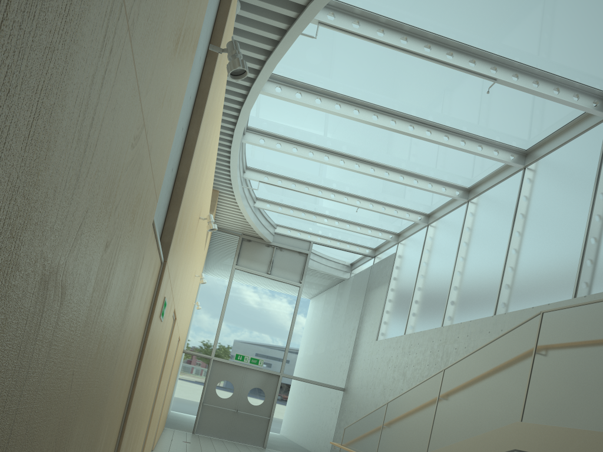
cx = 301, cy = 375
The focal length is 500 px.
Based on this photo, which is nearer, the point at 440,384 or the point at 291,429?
the point at 440,384

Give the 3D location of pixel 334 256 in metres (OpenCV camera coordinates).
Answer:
(0.97, -3.48, 14.58)

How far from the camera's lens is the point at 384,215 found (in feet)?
39.3

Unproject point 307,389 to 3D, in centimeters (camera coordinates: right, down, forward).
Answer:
(16, 39, 1434)

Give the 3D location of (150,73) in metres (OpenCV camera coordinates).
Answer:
(-0.41, -0.83, 1.37)

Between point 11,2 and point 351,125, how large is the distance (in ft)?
28.1

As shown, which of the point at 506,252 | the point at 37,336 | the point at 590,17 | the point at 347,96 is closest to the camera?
the point at 37,336

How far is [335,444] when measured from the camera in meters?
8.75

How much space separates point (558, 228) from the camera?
276 inches

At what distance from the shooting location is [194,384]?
44.7 feet

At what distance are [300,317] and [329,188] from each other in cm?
424

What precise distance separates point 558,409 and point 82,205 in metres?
3.92

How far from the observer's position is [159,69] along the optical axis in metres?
1.48

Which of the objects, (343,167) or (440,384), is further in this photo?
(343,167)

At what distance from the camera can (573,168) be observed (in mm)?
6984

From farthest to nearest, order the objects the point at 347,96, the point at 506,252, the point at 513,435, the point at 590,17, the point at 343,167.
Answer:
1. the point at 343,167
2. the point at 506,252
3. the point at 347,96
4. the point at 590,17
5. the point at 513,435

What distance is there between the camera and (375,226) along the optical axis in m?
12.9

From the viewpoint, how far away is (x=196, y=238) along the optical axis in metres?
6.13

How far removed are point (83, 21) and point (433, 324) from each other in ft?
32.0

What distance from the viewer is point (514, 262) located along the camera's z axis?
7830 millimetres

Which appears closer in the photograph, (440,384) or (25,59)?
(25,59)

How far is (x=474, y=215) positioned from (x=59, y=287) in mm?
9694

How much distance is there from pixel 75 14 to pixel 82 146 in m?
0.23
